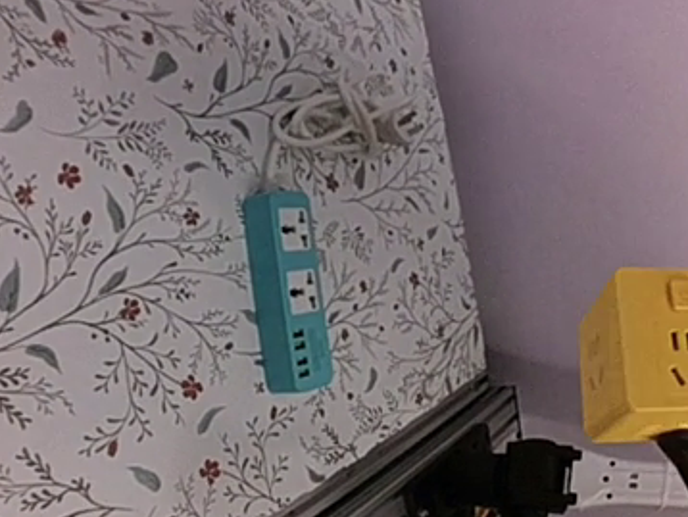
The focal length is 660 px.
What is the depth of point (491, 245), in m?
0.881
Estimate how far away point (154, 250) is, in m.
0.435
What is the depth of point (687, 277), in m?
0.241
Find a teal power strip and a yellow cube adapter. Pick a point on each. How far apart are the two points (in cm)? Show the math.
Teal power strip: pixel (285, 262), depth ≈ 50.2 cm
Yellow cube adapter: pixel (669, 358), depth ≈ 22.9 cm
Gap in the image plane ≈ 18.2 cm
Depth gap = 50.2 - 22.9 = 27.3 cm
Distance = √(gap in the image plane² + depth gap²) = √(18.2² + 27.3²) = 32.8 cm
